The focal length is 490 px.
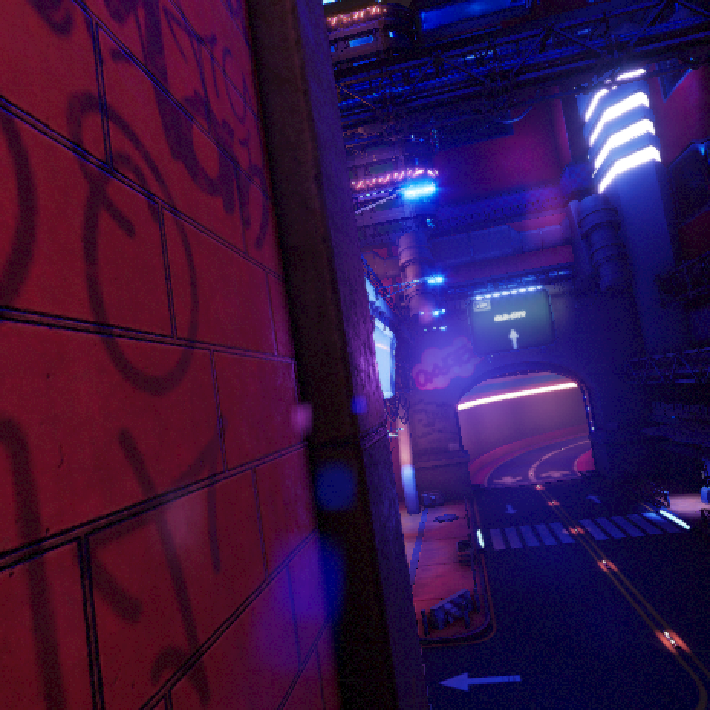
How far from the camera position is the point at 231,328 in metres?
2.18

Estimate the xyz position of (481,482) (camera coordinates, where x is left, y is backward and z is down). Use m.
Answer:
(-13.65, -52.07, 13.75)

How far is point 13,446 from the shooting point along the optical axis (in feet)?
3.41

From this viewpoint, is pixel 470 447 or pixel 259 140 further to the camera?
pixel 470 447

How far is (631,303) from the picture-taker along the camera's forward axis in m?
44.0

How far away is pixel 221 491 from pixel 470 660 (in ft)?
70.2

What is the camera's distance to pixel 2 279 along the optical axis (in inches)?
42.6

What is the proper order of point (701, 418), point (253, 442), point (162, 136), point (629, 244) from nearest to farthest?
point (162, 136)
point (253, 442)
point (701, 418)
point (629, 244)

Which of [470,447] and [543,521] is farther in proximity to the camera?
[470,447]

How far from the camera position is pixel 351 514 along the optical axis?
2.87 m

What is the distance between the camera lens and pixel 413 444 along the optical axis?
1852 inches

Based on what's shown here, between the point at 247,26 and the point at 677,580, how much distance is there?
93.7ft

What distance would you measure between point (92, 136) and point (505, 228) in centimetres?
5058

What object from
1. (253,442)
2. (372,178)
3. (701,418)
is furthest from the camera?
(372,178)

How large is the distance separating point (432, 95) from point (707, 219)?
1053 inches

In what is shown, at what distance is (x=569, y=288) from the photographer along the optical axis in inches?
1762

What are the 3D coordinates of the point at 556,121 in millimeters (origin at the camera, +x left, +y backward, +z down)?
(-22841, -54731, -26389)

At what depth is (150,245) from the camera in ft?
5.45

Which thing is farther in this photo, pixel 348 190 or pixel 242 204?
pixel 348 190

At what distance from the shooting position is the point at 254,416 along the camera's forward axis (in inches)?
89.0

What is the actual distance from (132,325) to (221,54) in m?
1.85

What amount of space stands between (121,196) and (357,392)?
1.85m

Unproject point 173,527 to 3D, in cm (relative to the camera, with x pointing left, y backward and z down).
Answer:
(56, -153, 53)
